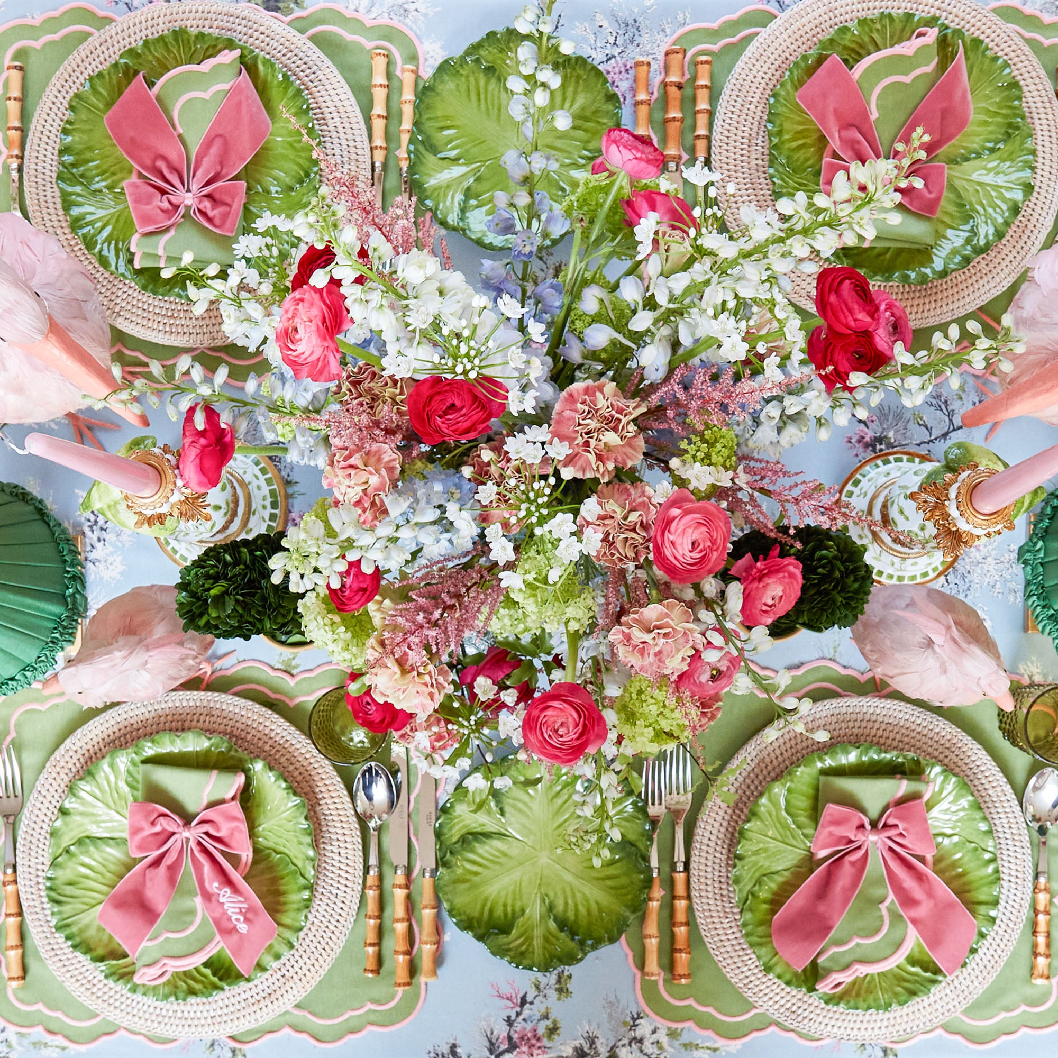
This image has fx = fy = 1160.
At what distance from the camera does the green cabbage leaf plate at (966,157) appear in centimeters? 112.2 centimeters
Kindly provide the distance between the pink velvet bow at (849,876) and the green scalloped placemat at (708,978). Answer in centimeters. 17.7 centimeters
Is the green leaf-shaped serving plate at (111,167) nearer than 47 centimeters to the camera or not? no
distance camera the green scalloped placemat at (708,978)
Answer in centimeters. 113.8 centimeters
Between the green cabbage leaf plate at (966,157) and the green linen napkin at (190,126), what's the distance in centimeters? 74.8 centimeters
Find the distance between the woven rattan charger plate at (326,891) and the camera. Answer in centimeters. 113.1 centimeters
